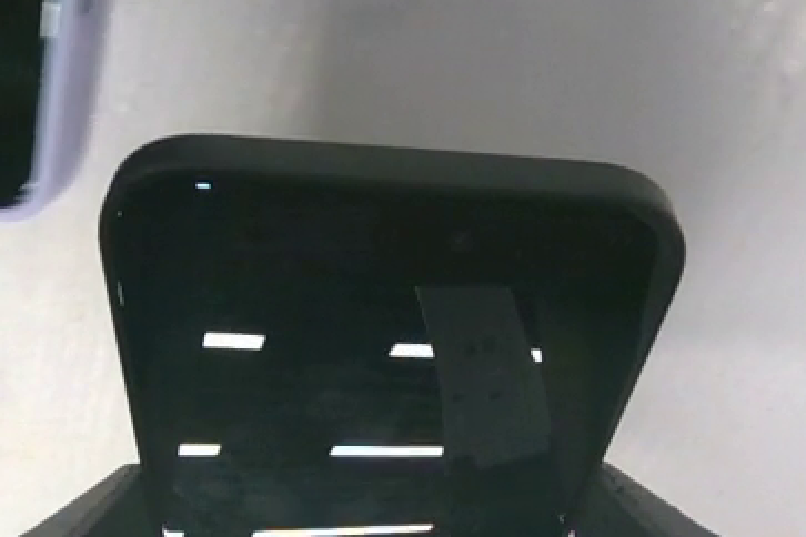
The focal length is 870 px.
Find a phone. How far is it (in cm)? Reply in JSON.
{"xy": [385, 345], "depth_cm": 11.5}
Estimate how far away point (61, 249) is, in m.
0.179
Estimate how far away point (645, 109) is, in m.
0.142
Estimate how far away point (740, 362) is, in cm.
16.6
